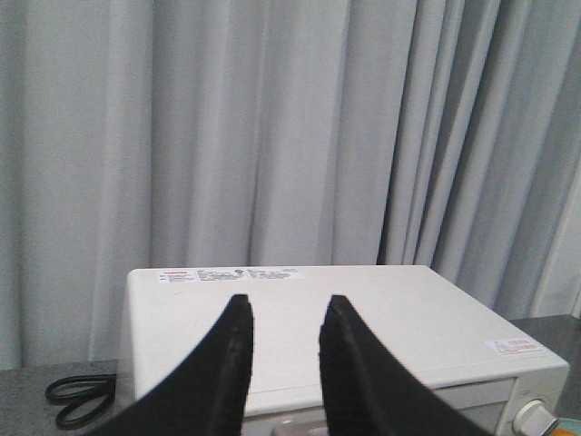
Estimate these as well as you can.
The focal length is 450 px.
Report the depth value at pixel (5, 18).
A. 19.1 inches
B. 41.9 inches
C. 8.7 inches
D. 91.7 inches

A

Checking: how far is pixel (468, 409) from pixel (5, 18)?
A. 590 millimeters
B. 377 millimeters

A

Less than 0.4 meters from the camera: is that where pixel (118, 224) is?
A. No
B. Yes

A

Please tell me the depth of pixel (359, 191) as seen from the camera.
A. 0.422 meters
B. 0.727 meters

B

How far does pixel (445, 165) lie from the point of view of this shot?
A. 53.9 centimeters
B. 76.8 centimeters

B

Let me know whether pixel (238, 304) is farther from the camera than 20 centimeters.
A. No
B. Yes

A

